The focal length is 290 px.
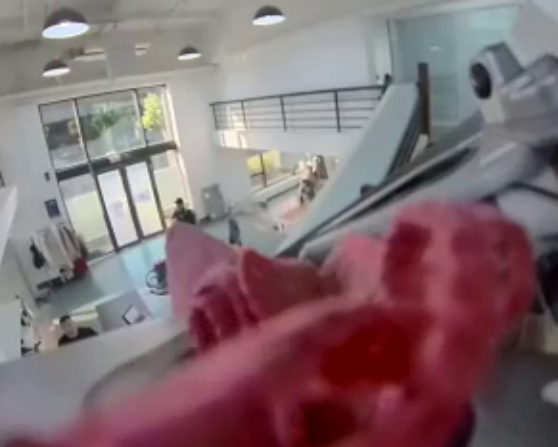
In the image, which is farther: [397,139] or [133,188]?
[133,188]

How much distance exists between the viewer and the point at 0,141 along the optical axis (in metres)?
4.364

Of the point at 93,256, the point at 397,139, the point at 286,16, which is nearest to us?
the point at 397,139

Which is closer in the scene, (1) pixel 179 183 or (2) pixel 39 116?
(2) pixel 39 116

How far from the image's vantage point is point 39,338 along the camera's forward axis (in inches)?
140.28

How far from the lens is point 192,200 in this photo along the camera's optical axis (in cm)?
808.9

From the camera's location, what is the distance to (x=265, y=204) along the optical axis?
9.047 meters

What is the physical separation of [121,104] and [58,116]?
1.587m

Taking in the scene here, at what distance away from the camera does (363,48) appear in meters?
4.160

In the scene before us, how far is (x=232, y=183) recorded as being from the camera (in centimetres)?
881.5

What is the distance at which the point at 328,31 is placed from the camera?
4.402 m

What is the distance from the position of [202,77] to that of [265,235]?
466.5cm

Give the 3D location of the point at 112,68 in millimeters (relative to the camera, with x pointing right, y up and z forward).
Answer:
(-3193, 2848, 4411)

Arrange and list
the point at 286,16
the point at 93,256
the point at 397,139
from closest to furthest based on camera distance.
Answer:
1. the point at 397,139
2. the point at 286,16
3. the point at 93,256

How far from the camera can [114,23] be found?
14.389 feet

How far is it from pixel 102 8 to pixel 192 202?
5.466m

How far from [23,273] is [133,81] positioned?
5365mm

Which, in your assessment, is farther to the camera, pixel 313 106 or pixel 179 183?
pixel 179 183

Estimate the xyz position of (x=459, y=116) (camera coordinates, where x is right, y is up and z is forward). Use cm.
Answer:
(344.7, 189.1, 470.0)

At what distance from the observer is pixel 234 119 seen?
7.145 meters

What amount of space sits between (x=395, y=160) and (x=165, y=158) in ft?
20.492

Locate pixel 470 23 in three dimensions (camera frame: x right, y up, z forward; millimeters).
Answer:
(3464, 3307, 3749)

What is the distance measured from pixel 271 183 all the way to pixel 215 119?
9.408 ft
